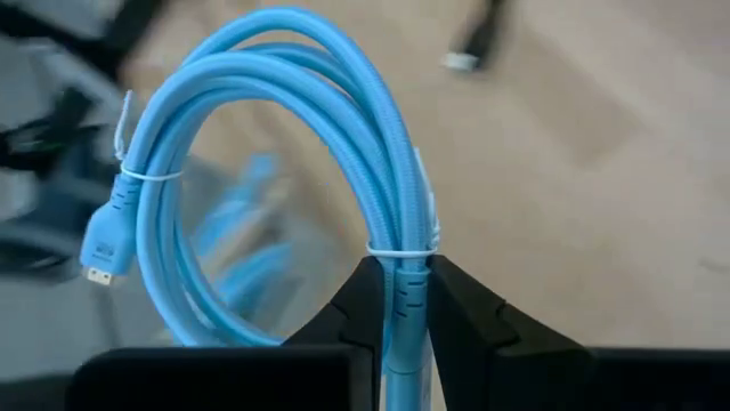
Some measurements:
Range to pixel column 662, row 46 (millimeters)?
~247 mm
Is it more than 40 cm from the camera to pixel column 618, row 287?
no
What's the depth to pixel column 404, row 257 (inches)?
~3.7 in
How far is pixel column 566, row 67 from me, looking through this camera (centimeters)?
~27.4 cm
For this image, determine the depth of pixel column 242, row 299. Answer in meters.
~0.341 m
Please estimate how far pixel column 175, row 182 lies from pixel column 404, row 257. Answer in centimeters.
~10.1 cm
